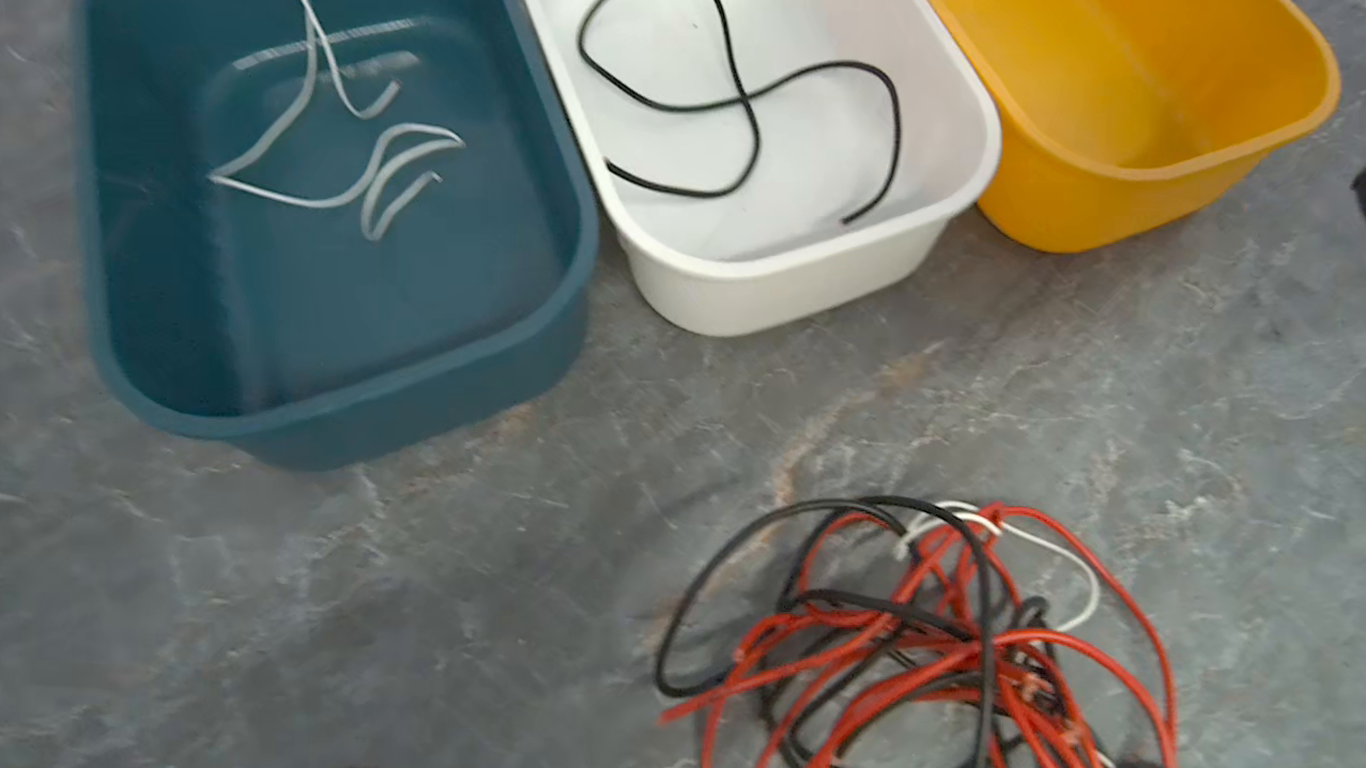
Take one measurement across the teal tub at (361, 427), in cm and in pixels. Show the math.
True size ≈ 16.9 cm
Edge pixels: (81, 219), (576, 136)
Apparent size = √((576 - 81)² + (219 - 136)²) = 502 px
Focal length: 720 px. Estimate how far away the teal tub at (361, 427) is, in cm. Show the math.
Depth = focal length × true size / apparent size = 720 × 16.9 / 502 = 24.2 cm
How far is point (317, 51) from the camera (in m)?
0.360
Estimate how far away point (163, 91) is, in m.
0.318
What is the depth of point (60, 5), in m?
0.375
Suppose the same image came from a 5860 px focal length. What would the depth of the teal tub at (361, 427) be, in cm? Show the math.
Depth = focal length × true size / apparent size = 5860 × 16.9 / 502 = 197.3 cm
